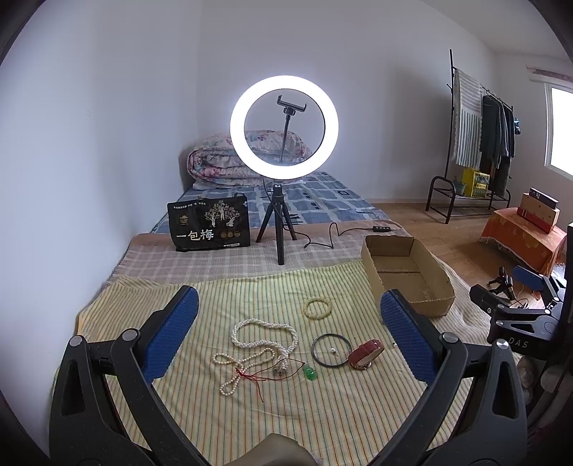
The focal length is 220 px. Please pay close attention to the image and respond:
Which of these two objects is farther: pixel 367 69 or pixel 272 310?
pixel 367 69

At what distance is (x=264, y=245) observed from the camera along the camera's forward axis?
65.5 centimetres

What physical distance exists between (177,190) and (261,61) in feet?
3.90

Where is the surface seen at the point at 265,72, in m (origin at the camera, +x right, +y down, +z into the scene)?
(-0.170, -1.194, 1.409)

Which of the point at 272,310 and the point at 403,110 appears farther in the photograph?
the point at 403,110

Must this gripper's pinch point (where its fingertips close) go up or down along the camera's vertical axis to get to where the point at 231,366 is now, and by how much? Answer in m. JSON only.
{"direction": "down", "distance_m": 0.189}

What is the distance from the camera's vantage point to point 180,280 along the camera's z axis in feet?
1.56

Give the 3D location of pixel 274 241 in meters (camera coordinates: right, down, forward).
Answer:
(-0.040, 0.045, 0.675)

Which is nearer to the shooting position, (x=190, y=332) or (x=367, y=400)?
(x=367, y=400)

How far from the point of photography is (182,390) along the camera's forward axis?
236mm

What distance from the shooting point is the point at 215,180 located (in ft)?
4.01

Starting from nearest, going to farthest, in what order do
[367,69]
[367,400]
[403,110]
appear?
[367,400]
[367,69]
[403,110]

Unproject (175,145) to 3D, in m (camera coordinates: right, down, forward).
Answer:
(-0.621, -0.447, 1.058)

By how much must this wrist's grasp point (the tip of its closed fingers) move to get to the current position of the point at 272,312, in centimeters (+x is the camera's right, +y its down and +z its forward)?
(-2.9, 13.3, 27.8)

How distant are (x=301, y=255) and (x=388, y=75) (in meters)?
1.90

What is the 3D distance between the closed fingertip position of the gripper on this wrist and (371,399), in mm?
273

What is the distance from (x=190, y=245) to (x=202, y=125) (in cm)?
131.1

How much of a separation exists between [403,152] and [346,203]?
1.29m

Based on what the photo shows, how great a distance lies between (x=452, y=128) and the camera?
4.714 feet

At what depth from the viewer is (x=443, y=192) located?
5.493ft

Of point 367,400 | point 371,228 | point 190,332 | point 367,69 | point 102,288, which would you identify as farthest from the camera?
point 367,69

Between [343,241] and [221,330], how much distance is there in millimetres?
455

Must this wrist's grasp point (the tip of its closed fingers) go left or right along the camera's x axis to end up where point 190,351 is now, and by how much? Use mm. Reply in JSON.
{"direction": "left", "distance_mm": 164}

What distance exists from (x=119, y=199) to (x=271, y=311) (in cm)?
56.2

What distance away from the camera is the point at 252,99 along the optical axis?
1.427 feet

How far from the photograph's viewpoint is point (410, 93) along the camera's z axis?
1579 mm

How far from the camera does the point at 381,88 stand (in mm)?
1549
